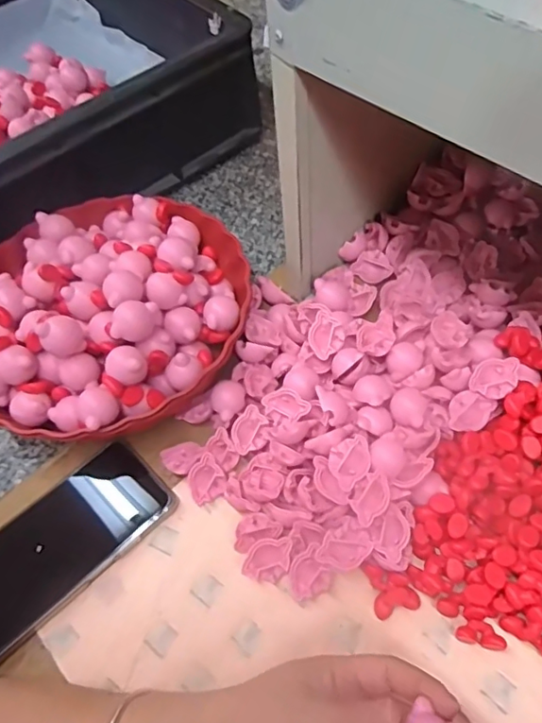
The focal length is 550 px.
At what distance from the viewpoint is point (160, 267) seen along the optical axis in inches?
16.83

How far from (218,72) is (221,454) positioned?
13.89 inches

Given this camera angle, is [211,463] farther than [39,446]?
No

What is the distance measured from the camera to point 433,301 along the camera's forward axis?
45.5 cm

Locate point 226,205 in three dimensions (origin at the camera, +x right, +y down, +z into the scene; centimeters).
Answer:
(-4.5, -16.2, 59.0)

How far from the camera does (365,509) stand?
36.3 cm

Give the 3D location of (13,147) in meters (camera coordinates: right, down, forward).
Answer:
(-0.204, -0.169, 0.463)

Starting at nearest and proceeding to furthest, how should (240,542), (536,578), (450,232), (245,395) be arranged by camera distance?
1. (536,578)
2. (240,542)
3. (245,395)
4. (450,232)

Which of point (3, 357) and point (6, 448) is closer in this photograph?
point (3, 357)

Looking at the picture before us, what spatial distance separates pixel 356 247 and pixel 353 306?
0.193 feet

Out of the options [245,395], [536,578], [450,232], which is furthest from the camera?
[450,232]

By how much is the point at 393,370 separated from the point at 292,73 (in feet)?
0.688

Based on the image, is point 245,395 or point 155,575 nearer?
point 155,575

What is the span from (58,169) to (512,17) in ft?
1.318

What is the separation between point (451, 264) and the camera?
0.474 metres

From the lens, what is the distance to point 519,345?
0.381 metres

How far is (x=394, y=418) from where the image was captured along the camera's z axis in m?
0.394

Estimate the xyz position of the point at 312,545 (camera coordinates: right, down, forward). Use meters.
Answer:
(0.028, 0.126, 0.364)

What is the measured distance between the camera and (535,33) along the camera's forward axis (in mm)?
214

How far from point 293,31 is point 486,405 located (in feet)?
0.863

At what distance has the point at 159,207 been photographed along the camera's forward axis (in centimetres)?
50.1

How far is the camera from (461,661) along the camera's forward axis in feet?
1.108

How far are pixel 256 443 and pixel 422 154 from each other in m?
0.297
